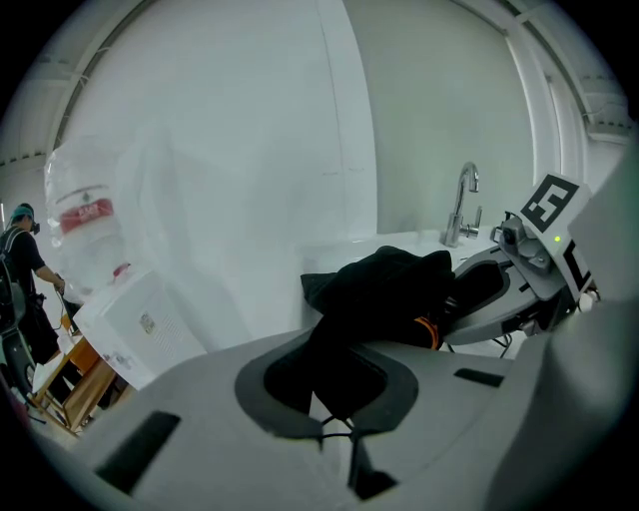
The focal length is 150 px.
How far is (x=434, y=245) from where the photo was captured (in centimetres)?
42.3

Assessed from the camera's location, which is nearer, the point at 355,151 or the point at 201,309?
the point at 355,151

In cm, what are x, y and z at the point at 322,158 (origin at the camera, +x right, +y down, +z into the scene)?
(1.0, -25.4, 36.2)

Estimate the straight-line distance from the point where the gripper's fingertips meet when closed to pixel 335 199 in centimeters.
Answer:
36.0

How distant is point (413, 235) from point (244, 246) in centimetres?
55.4

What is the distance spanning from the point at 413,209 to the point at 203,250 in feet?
2.742

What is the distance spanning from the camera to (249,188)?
0.392 m

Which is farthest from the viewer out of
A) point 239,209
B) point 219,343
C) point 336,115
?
point 219,343

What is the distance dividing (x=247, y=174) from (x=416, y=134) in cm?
64.4

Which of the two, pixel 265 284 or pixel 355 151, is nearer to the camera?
pixel 355 151

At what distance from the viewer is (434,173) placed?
0.494 metres

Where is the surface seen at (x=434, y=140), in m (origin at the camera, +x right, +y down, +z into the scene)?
(0.478, -0.469, 0.442)

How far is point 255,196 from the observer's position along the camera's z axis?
1.315ft

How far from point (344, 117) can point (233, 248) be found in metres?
0.517

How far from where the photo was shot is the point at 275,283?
515 mm

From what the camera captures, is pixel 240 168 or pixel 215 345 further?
pixel 215 345

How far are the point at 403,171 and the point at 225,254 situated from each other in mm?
731

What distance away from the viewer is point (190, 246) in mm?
463

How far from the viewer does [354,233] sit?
44.2cm

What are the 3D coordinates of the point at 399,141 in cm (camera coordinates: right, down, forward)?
(30.9, -43.0, 45.7)

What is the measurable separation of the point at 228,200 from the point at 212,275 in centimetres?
30.5

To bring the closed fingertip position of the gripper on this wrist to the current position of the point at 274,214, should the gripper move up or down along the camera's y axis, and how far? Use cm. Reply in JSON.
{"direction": "up", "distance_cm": 16.8}

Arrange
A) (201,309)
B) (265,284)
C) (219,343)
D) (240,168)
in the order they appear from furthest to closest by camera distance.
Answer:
(219,343) > (201,309) > (265,284) > (240,168)

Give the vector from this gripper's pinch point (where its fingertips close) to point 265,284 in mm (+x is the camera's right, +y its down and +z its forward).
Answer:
(-202, 60, 408)

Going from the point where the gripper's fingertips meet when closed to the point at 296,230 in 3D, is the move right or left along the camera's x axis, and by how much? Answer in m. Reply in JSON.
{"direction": "left", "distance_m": 0.076}

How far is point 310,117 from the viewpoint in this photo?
0.317 m

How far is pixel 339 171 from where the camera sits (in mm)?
374
